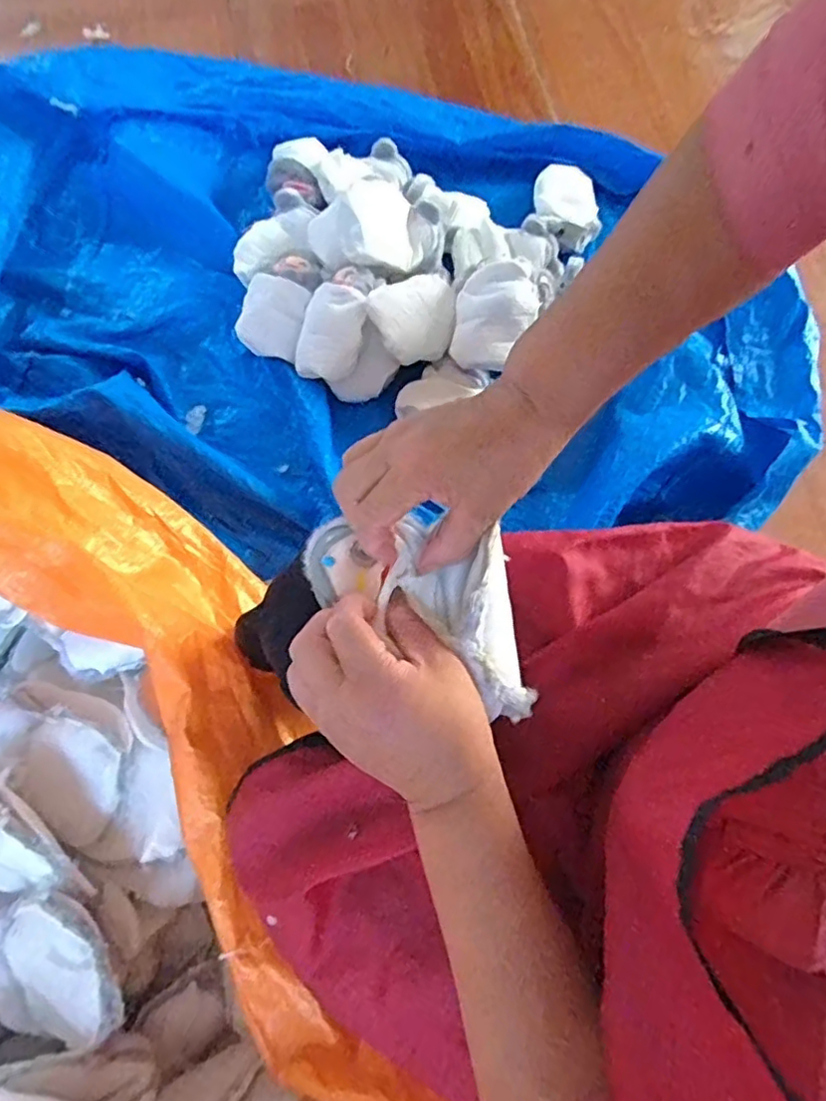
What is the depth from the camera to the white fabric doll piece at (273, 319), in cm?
98.1
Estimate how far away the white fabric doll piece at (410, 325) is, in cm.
91.9
